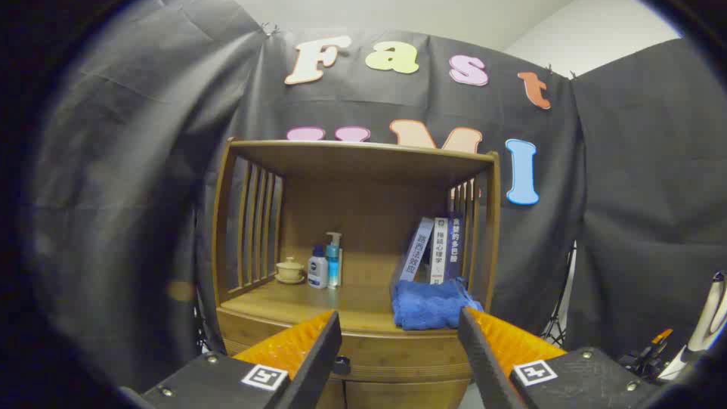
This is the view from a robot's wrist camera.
(1) The spot at pixel (280,369) from the spot at pixel (534,322), distance in centimetres? A rough figure will do.
Solution: The distance is about 119 centimeters.
(2) Judging from the image, how far is the spot at pixel (389,60) from the spot at pixel (208,202) in centimetres? A rough figure will do.
Solution: Just about 97 centimeters.
(3) Guess how far the spot at pixel (280,369) is from the lens. In centimetres, please. A rough figure will do.
Solution: I'd say 7 centimeters.
(4) Say which is nearer to the lens: the spot at pixel (389,60) or the spot at pixel (542,288).
Solution: The closer one is the spot at pixel (542,288).
(5) Measure the straight-line distance from the spot at pixel (415,316) to the spot at pixel (542,288). In centimetres, please. A rough figure will do.
Solution: approx 79 centimeters
